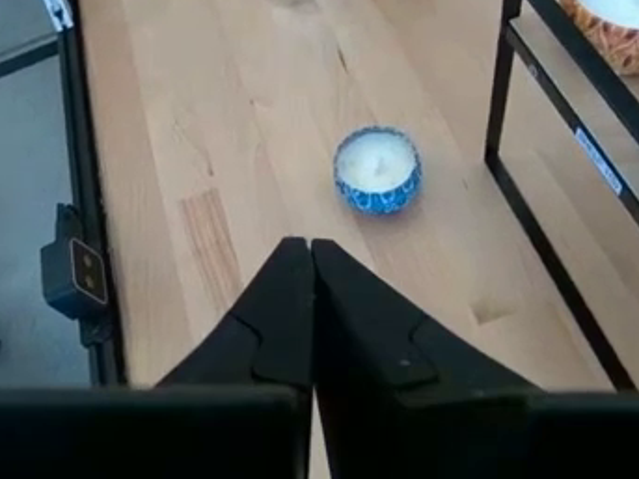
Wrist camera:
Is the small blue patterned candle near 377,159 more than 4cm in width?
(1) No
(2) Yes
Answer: 2
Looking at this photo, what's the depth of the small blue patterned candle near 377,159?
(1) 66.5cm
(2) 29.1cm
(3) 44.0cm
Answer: 3
